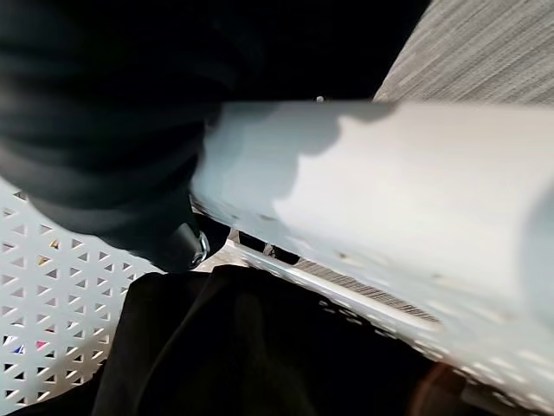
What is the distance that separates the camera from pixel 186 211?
0.233 feet

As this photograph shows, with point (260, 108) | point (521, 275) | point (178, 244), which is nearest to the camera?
point (521, 275)

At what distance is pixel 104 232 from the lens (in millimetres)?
64

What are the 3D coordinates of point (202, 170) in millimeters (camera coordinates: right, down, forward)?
(-15, -12, 66)

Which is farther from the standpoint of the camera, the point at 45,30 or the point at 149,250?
the point at 149,250

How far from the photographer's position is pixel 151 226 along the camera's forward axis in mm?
66

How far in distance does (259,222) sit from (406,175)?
3.4cm

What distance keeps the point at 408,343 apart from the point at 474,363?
0.028 meters

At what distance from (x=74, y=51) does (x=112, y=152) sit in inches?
0.64

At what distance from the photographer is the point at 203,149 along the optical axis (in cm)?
6.5

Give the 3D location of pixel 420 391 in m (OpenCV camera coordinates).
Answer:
(0.055, 0.060, 0.096)

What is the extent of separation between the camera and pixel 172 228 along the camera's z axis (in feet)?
0.236

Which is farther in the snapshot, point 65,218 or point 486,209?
point 65,218

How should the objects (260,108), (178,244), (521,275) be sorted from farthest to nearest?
(178,244) → (260,108) → (521,275)

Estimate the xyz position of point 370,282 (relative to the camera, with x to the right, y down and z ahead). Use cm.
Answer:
(2.5, 1.4, 6.4)

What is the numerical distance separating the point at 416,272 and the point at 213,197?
46 millimetres

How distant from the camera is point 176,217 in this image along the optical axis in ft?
0.229

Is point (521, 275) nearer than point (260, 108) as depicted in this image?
Yes

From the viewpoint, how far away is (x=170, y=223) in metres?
0.070

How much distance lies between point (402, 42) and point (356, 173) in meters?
0.046

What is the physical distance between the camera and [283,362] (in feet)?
0.321

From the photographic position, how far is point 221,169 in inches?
2.46
